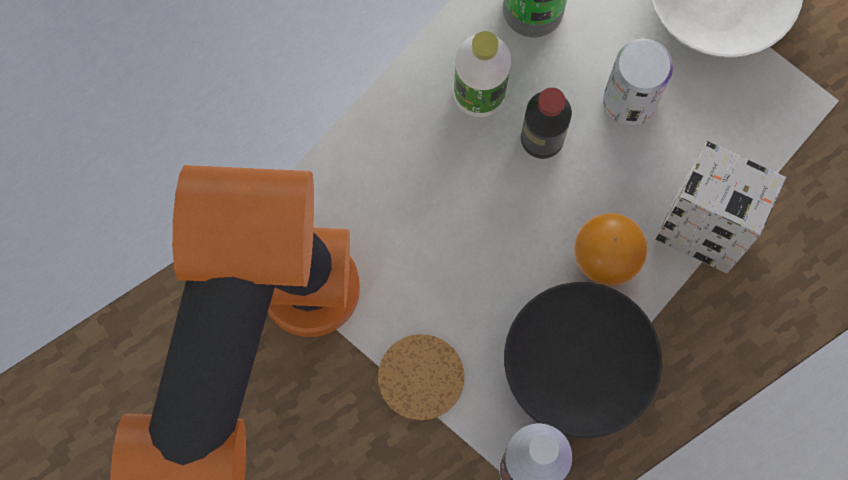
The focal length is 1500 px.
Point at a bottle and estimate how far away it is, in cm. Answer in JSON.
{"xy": [481, 74], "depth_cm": 170.2}
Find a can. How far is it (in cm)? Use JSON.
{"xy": [637, 81], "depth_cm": 170.1}
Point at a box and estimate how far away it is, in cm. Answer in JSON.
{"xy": [720, 207], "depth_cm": 160.6}
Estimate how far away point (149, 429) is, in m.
1.190
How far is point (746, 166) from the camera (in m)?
1.617
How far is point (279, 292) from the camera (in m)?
1.621
